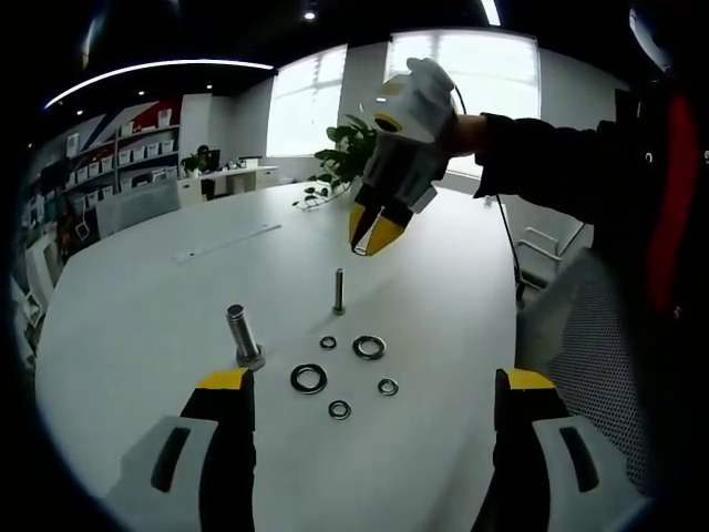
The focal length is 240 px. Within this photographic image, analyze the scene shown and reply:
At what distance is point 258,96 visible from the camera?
3435 mm

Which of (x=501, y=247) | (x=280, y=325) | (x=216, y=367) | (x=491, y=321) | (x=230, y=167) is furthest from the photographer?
(x=230, y=167)

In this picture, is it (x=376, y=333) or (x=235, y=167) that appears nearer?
(x=376, y=333)

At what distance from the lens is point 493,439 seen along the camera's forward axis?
146 millimetres

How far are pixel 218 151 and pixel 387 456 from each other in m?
4.086

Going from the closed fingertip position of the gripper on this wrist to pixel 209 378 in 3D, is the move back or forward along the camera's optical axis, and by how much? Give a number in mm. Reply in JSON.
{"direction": "back", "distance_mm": 36}

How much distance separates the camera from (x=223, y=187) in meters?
3.022

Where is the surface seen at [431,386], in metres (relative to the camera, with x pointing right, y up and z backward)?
(0.062, -0.114, -0.206)

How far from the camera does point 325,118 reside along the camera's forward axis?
2949 millimetres

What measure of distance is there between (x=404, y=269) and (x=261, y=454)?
365mm

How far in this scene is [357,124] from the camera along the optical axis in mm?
800

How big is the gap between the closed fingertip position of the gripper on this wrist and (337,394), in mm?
97

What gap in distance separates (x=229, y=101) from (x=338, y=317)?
6.240 meters

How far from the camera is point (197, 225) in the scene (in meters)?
0.574

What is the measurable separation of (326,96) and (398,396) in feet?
12.607

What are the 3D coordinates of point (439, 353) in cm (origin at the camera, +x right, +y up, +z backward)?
(8.1, -9.3, -24.7)

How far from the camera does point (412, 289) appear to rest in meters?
0.364

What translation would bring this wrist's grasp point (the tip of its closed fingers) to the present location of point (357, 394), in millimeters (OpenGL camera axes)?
(-13, -54, -78)

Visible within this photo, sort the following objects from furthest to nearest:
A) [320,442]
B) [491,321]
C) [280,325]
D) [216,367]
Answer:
[491,321] → [280,325] → [216,367] → [320,442]

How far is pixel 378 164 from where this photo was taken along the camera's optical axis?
9.24 inches

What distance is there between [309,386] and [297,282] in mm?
191

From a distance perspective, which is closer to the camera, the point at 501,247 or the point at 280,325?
the point at 280,325

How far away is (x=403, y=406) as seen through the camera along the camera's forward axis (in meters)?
0.185

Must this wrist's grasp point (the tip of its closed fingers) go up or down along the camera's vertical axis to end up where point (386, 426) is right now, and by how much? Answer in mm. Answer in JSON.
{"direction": "down", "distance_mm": 71}

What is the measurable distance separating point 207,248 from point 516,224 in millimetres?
2394

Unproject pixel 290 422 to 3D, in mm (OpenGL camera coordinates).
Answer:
(-64, -126, -158)

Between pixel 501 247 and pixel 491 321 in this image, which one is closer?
pixel 491 321
